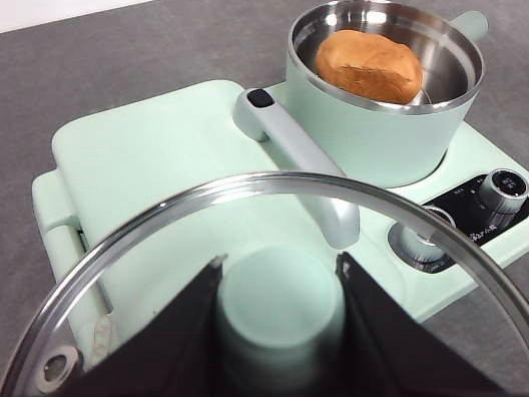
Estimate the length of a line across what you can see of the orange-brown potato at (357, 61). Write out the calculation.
Real size ≈ 9.0 cm
Edge pixels: (318, 50), (422, 81)
Size in the image = √((422 - 318)² + (81 - 50)²) = 109 px
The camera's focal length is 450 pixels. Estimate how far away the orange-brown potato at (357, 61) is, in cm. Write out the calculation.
Distance from the camera = focal length · real size / size in the image = 450 · 9.0 / 109 = 37.2 cm
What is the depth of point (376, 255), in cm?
29.4
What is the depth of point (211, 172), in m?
0.337
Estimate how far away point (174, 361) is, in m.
0.078
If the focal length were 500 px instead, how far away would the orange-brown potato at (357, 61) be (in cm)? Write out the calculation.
Distance from the camera = focal length · real size / size in the image = 500 · 9.0 / 109 = 41.3 cm
